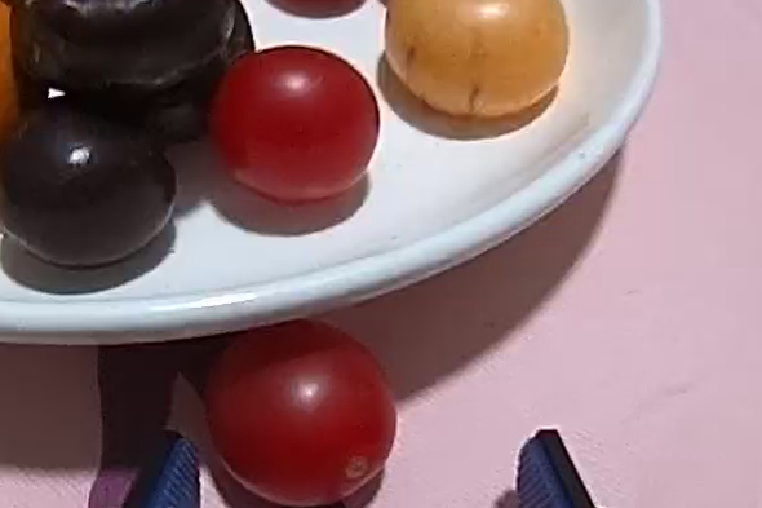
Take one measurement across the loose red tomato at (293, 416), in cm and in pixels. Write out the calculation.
Physical size ≈ 2.9 cm
Opposite edges: (208, 436), (392, 395)
Size in pixels = √((392 - 208)² + (436 - 395)²) = 189 px
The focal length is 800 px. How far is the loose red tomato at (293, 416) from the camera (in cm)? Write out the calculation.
Distance from the camera = focal length · physical size / size in pixels = 800 · 2.9 / 189 = 12.3 cm
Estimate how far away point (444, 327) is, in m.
0.153
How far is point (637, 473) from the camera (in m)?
0.135
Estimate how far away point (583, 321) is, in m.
0.156
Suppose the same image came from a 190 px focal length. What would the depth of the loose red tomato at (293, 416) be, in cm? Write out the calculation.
Distance from the camera = focal length · physical size / size in pixels = 190 · 2.9 / 189 = 2.9 cm
